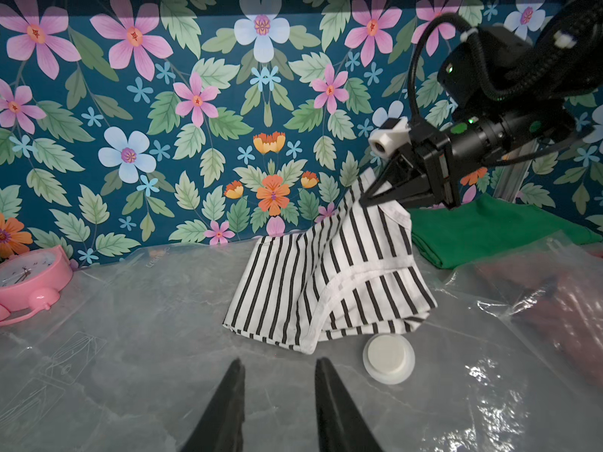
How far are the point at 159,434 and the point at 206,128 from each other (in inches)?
15.70

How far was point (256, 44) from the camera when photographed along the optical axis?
1.300 ft

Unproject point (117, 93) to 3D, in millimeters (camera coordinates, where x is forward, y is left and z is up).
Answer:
(368, 282, 190)

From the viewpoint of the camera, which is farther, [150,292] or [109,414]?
[150,292]

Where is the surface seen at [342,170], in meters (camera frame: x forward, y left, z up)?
(0.531, -0.083, 0.107)

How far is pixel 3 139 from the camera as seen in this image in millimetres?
347

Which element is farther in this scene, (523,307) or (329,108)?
(329,108)

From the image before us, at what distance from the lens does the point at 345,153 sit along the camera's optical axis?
51.5cm

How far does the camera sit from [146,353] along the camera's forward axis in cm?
30.1

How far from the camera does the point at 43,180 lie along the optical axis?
0.383 metres

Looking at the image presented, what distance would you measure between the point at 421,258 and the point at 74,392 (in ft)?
1.701

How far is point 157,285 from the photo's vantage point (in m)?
0.401

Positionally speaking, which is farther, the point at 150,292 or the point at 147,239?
the point at 147,239

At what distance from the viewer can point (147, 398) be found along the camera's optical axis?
258 mm

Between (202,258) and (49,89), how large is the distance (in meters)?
0.325

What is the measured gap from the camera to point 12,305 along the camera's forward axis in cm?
34.5

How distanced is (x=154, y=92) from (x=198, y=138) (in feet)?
0.288
